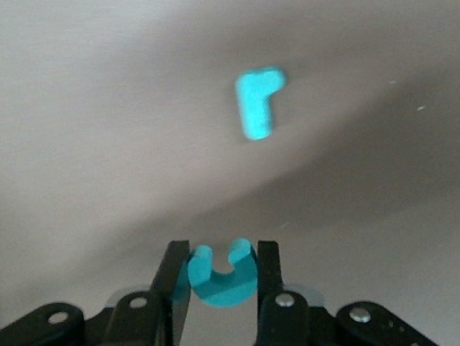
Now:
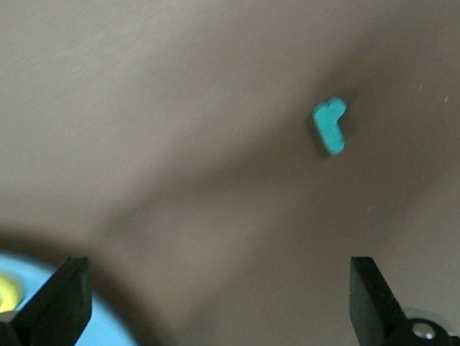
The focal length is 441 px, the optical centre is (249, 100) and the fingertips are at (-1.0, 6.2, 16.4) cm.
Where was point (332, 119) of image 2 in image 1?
[260, 93]
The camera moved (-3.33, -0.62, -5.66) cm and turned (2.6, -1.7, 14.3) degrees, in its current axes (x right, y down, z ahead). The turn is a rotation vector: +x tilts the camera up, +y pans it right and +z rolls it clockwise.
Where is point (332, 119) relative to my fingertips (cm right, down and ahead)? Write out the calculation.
Match in image 1: (260, 93)
Lens distortion: small
With the camera's turn undone = (260, 93) rotated by (-2.6, 1.7, -14.3) degrees = (273, 109)
Disparity in x = 273 - 332 = -59 px
Pixels from centre = 273 - 249 = 24 px
Depth = (focal length * move right - pixels from centre * move ahead) / disparity = (441 * (-3.33) - 24 * (-5.66)) / (-59) = (-1468.53 - (-135.84)) / (-59) = -1332.69 / (-59) = 22.6 cm
Right of the camera = (x - centre x) * depth / focal length = (332 - 249) * 22.6 / 441 = 4.3 cm
Down from the camera = (y - centre y) * depth / focal length = (119 - 100) * 22.6 / 441 = 1.0 cm
Offset = (right, down, depth) - fingertips = (4.3, 1.0, 22.6) - (-1.0, 6.2, 16.4) = (5.3, -5.2, 6.2) cm
Between the fingers? no
